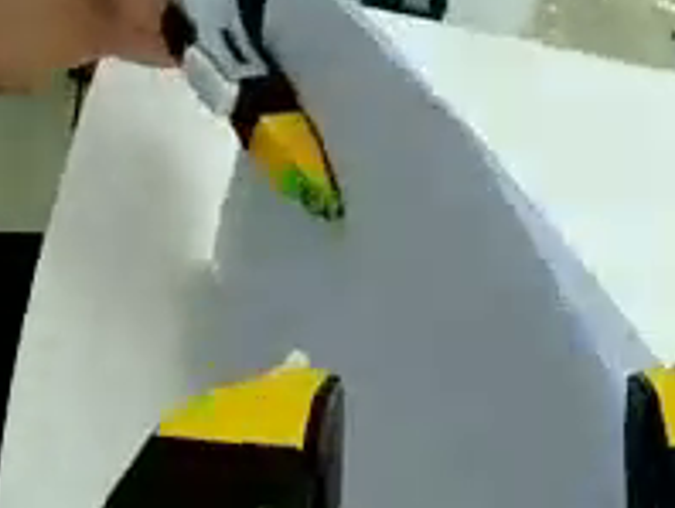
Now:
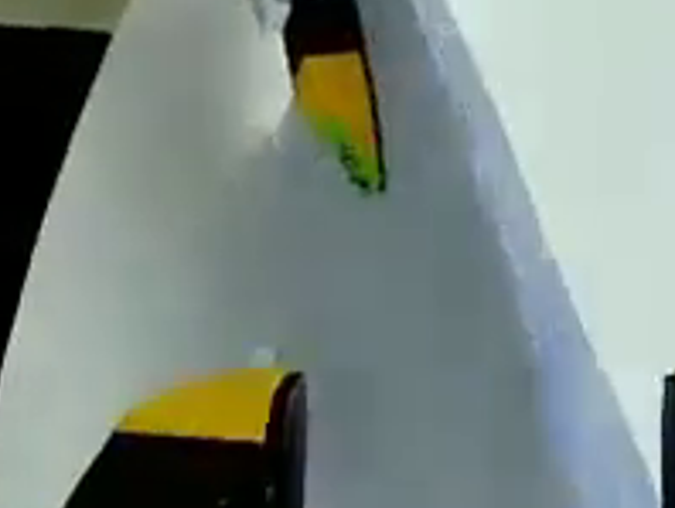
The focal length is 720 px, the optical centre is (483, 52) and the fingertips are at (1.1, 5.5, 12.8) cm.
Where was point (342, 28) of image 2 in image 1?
[285, 100]
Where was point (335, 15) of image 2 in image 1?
[277, 91]
